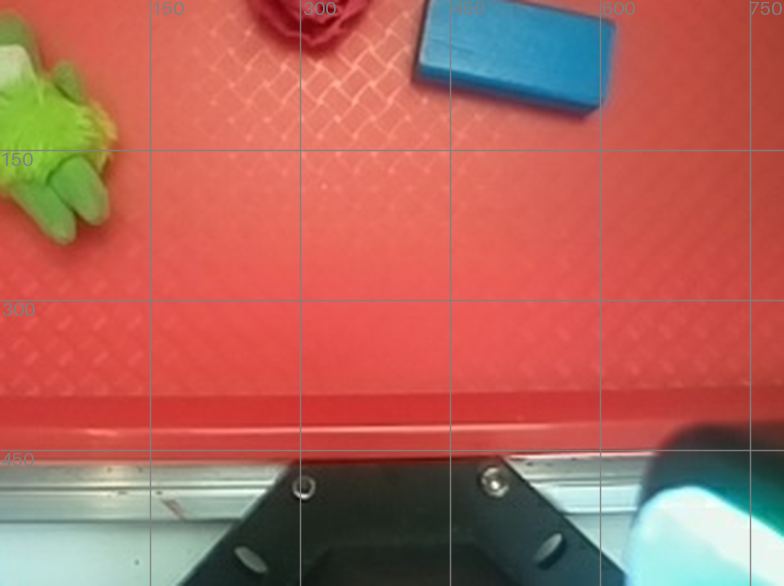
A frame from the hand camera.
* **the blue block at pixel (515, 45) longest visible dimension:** 7 centimeters
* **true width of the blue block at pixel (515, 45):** 3 centimeters
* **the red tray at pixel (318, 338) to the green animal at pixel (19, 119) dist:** 12 centimeters
